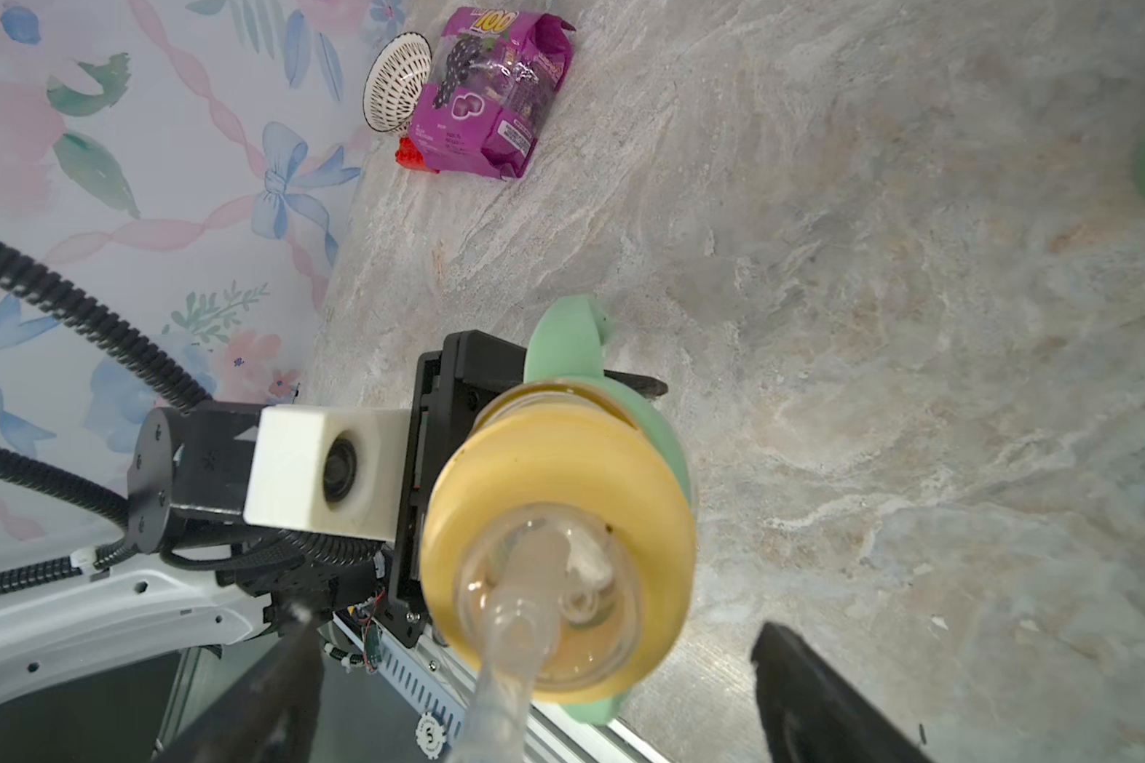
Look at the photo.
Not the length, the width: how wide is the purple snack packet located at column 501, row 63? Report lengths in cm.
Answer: 13.4
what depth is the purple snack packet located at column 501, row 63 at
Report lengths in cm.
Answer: 48.4
